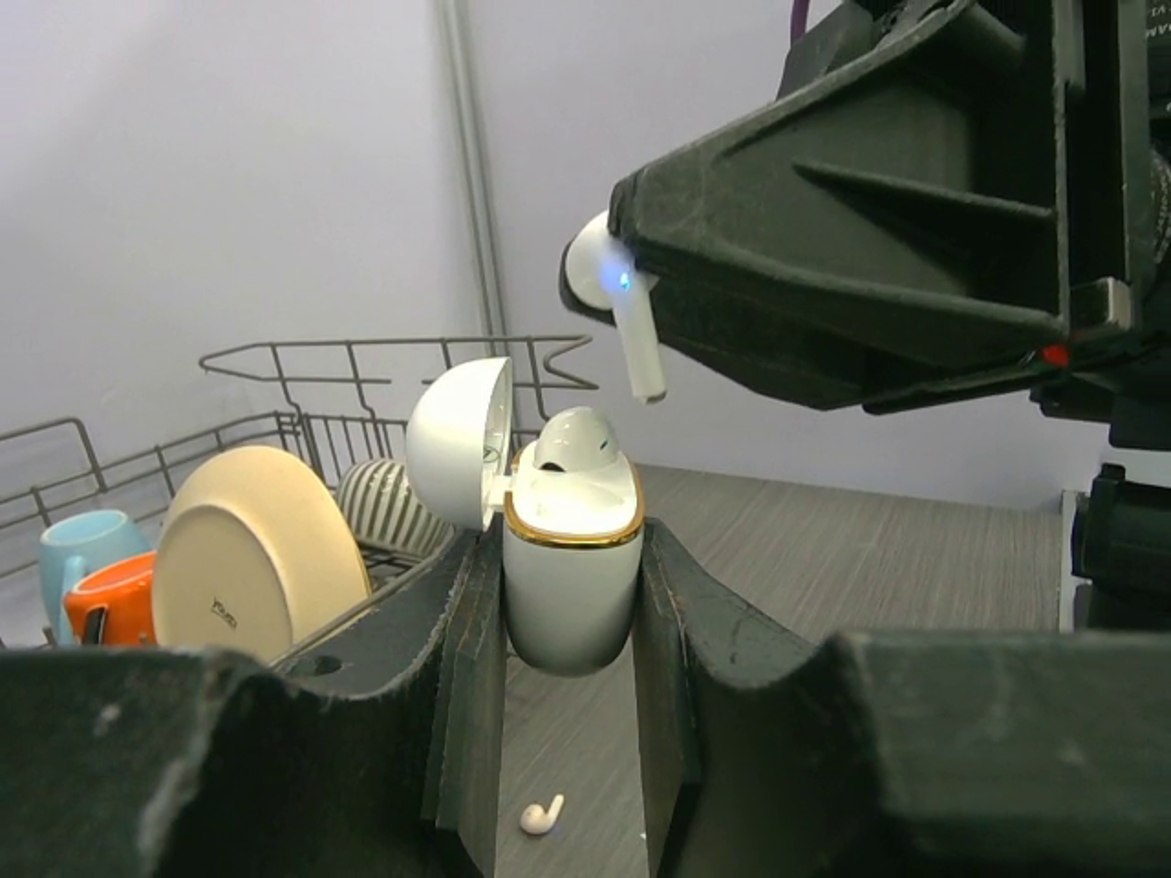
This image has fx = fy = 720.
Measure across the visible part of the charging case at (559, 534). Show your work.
True span ~ 5.8 cm
Edge pixels: (452, 368), (625, 637)
Apparent span = sqrt((625 - 452)**2 + (637 - 368)**2) = 320 px
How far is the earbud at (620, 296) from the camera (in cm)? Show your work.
True span ~ 2.6 cm
Edge pixels: (581, 231), (663, 368)
Apparent span = sqrt((663 - 581)**2 + (368 - 231)**2) = 160 px
Depth = focal length * true span / apparent span = 720 * 2.6 / 160 = 11.7 cm
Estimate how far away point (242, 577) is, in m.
0.390
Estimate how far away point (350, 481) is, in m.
0.607
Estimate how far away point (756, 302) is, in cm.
11.8
